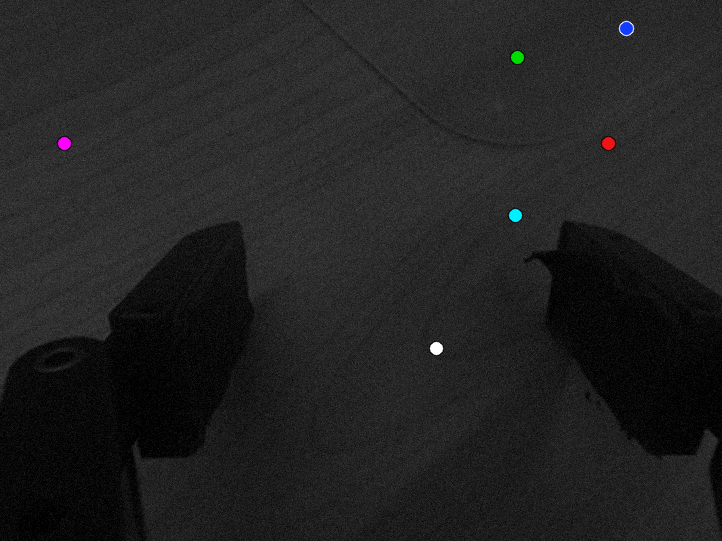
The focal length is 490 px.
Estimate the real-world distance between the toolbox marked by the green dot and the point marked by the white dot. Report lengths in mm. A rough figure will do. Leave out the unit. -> 92
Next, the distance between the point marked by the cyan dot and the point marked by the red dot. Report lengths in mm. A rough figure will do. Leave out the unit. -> 36
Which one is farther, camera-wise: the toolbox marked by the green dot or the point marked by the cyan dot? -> toolbox marked by the green dot
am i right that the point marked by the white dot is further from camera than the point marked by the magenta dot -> No
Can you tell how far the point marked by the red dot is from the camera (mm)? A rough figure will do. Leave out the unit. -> 130
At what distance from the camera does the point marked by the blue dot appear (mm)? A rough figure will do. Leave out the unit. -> 147
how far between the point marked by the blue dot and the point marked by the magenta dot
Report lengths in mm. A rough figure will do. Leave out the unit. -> 165
